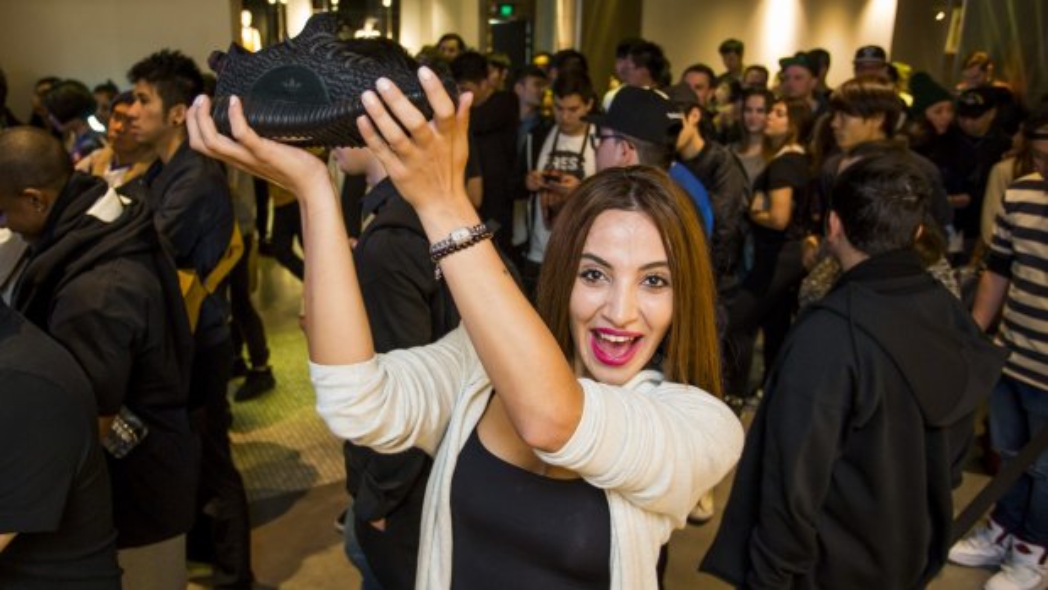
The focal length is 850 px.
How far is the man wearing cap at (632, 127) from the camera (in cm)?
287.9
